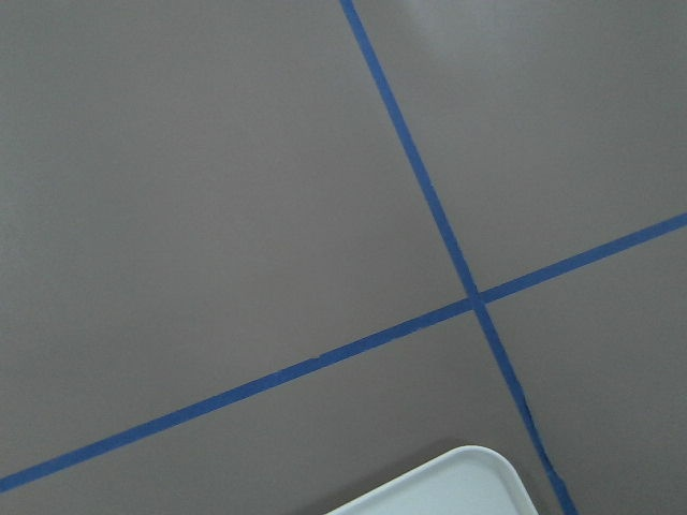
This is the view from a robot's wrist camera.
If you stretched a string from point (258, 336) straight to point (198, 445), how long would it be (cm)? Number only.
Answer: 9.1
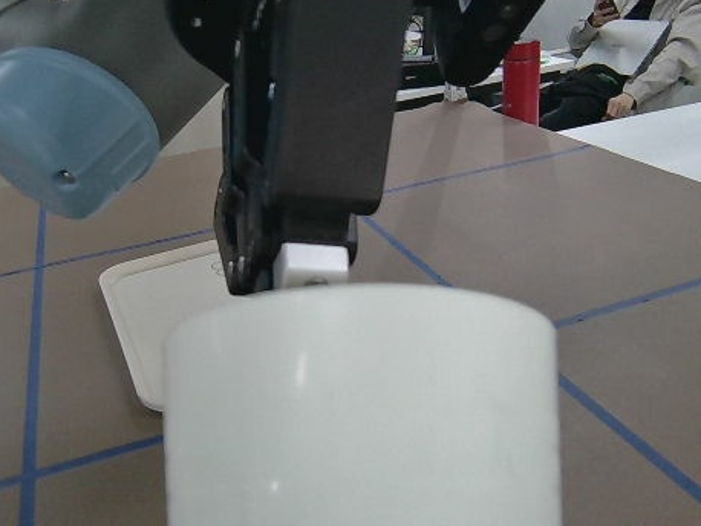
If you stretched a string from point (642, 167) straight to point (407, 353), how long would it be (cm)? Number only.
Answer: 93.9
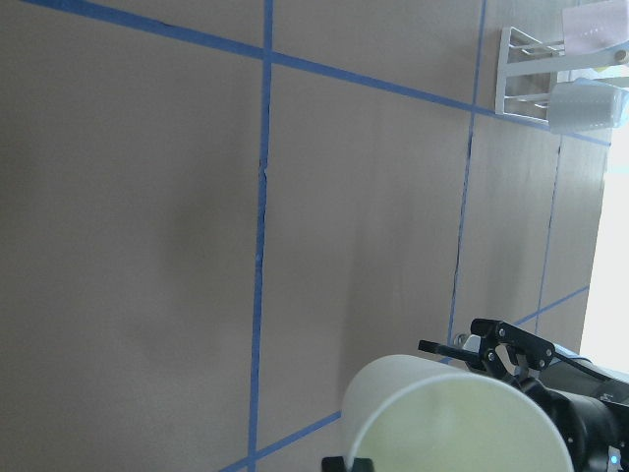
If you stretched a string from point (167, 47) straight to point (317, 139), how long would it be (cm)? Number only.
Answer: 17.2
